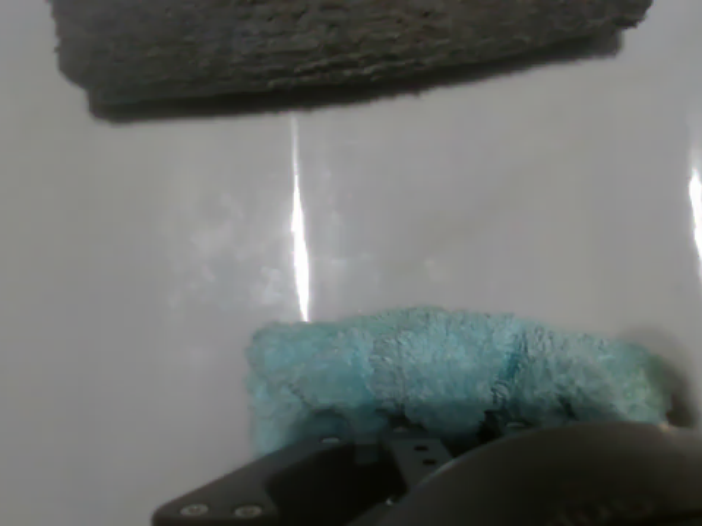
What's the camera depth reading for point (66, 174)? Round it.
About 23cm from the camera.
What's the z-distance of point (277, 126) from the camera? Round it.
Roughly 23cm.
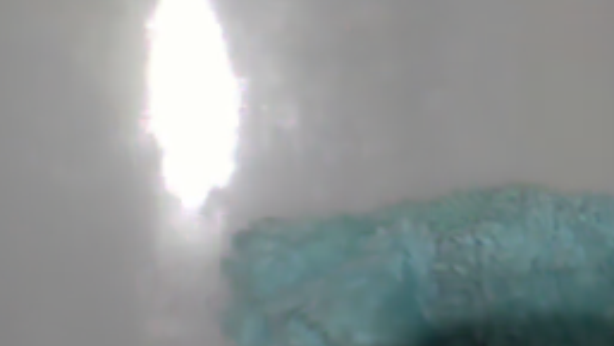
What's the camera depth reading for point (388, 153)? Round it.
About 22cm from the camera.
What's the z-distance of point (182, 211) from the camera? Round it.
Roughly 23cm.
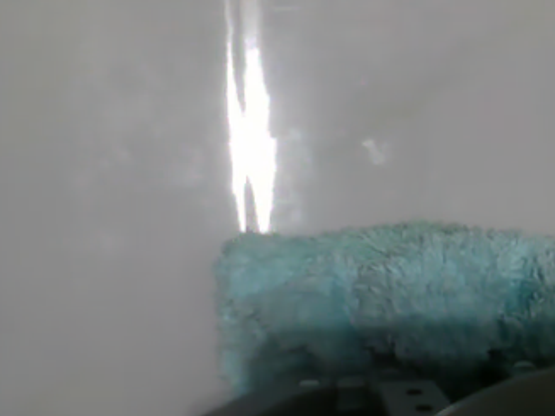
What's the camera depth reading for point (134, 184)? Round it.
About 24cm from the camera.
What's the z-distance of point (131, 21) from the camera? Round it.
Roughly 24cm.
